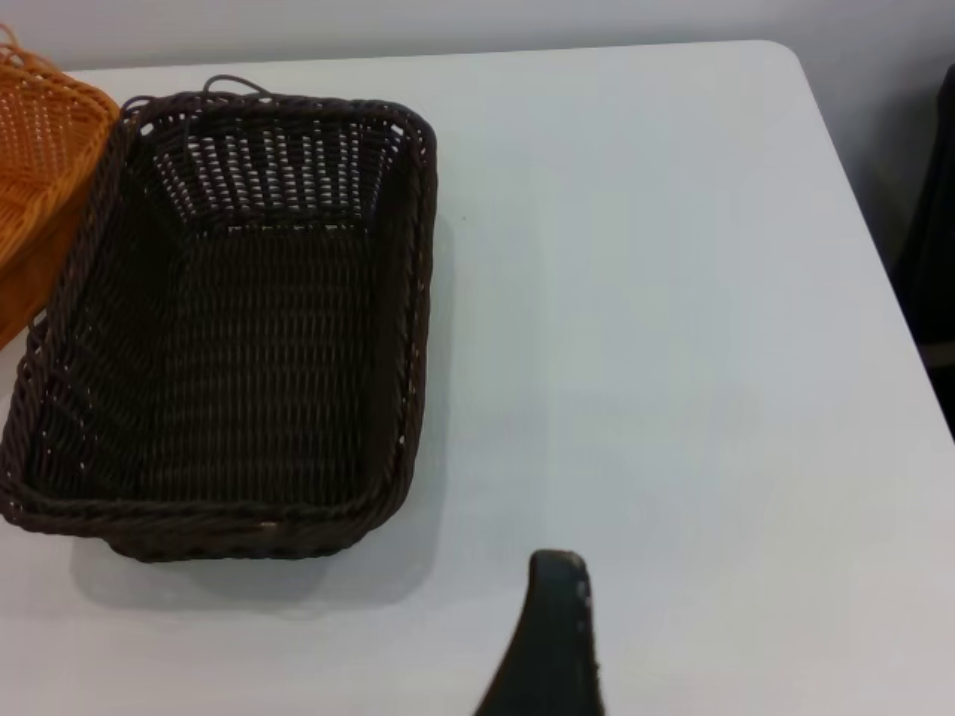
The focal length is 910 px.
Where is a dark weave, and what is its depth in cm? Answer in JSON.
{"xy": [220, 388], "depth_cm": 53.7}
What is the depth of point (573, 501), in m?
0.50
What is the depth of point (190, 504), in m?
0.41
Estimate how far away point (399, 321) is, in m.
0.47
